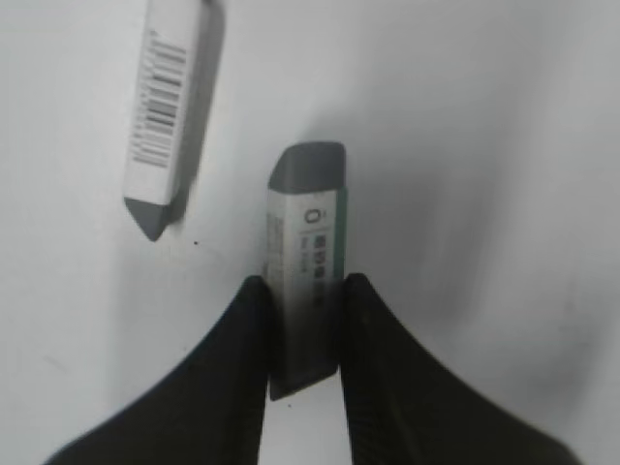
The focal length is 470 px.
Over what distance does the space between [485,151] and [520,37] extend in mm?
27

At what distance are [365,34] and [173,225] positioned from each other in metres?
0.066

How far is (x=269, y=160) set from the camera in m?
0.118

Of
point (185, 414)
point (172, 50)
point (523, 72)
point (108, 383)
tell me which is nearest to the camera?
point (185, 414)

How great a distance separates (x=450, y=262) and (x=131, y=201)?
0.084m

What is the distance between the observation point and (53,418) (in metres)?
0.138

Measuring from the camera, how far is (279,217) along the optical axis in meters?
0.103

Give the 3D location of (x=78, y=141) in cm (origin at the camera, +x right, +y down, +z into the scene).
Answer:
(-5.5, -1.7, 11.2)

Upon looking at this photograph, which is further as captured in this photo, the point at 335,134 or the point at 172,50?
the point at 335,134

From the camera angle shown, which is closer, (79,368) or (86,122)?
(86,122)

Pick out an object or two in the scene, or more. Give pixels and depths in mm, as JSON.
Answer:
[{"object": "grey eraser", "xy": [308, 223], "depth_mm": 102}]

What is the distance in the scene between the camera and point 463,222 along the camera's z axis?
12.7cm

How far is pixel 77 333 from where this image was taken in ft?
0.426

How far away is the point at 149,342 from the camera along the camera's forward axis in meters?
0.132

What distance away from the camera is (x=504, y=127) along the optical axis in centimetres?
11.9

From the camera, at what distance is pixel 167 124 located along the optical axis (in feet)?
0.324

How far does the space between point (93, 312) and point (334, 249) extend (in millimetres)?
69

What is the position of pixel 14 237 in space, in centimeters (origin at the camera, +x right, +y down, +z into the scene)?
(-7.4, 0.6, 11.9)
